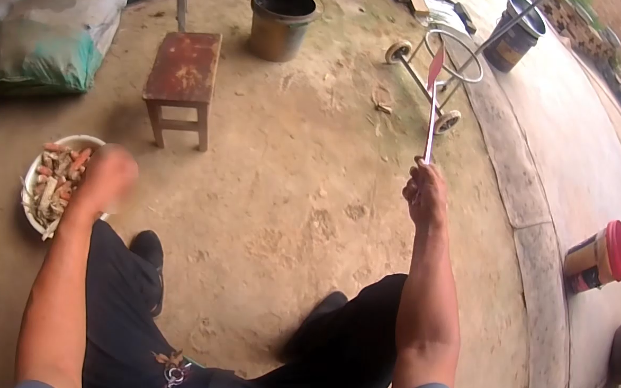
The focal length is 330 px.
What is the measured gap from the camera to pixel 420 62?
1617mm

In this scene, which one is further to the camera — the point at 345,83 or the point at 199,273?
the point at 345,83

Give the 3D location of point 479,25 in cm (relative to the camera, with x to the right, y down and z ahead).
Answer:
(133.2, -116.7, 195.6)

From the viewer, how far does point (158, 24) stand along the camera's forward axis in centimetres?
127.3

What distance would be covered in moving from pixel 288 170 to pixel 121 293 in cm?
77.4

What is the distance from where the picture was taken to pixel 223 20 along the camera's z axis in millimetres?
1371

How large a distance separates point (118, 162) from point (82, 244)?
158mm

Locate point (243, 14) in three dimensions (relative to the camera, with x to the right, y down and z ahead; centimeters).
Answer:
(-30.9, -89.6, 142.6)

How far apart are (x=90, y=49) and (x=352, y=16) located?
4.475ft

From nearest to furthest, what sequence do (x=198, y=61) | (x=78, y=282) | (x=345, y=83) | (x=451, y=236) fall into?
1. (x=78, y=282)
2. (x=198, y=61)
3. (x=451, y=236)
4. (x=345, y=83)

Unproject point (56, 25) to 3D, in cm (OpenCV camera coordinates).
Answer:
(-86.6, -58.3, 76.1)

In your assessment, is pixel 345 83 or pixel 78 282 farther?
pixel 345 83

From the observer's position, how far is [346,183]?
1172 mm

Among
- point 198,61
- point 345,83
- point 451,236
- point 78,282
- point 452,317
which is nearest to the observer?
point 78,282

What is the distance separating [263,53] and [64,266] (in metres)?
1.175

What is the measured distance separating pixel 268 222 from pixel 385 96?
2.613 ft

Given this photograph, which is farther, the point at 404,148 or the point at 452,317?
the point at 404,148

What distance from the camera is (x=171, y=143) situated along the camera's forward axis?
102.7 cm

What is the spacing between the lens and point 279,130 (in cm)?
117.9

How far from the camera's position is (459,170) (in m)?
1.348

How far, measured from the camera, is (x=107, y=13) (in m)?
0.958

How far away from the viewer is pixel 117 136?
984mm

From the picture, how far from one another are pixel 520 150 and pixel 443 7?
1.126 meters
